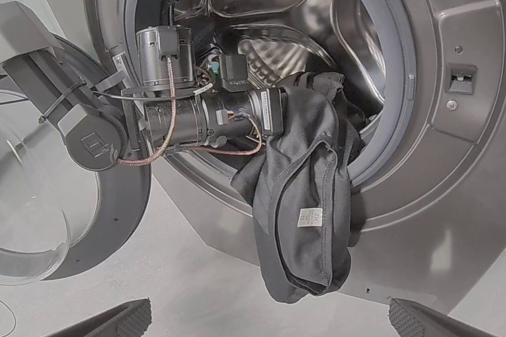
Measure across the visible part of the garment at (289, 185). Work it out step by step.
True span ≈ 14.5 cm
Edge pixels: (232, 180), (350, 191)
Span in pixels = √((350 − 232)² + (191 − 180)²) = 119 px
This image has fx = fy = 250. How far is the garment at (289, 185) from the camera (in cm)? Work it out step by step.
Depth = focal length × true span / span in pixels = 250 × 14.5 / 119 = 30.5 cm
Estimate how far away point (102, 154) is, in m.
0.218
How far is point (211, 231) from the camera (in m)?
0.576
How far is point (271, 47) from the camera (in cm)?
50.8
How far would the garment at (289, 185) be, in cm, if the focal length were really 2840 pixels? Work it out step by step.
Depth = focal length × true span / span in pixels = 2840 × 14.5 / 119 = 346.1 cm
